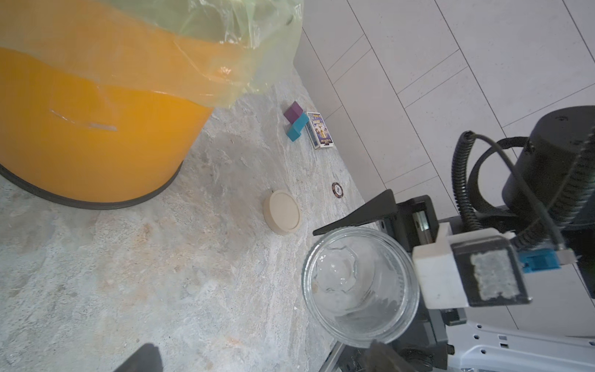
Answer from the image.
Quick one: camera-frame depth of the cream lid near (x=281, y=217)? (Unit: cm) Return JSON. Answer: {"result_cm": 44.8}
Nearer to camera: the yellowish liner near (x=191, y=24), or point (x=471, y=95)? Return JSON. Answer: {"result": "yellowish liner near (x=191, y=24)"}
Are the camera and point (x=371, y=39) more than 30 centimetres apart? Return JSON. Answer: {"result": true}
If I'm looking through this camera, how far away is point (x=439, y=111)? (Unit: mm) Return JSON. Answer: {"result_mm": 625}
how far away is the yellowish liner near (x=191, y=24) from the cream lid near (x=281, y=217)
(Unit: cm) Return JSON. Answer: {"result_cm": 34.7}
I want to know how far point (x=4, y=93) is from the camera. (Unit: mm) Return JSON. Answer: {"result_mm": 141}
